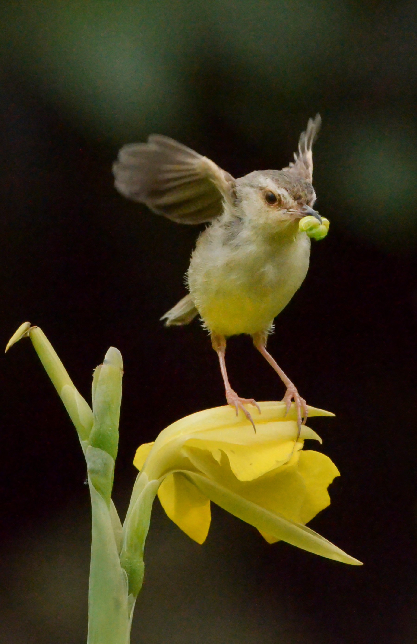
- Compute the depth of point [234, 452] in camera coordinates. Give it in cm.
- 27.2 centimetres
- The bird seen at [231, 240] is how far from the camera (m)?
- 0.355 metres
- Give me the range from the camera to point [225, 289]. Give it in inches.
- 13.6 inches
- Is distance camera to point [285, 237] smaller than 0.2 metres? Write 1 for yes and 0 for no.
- 0
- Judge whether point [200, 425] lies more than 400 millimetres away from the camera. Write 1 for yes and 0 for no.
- 0
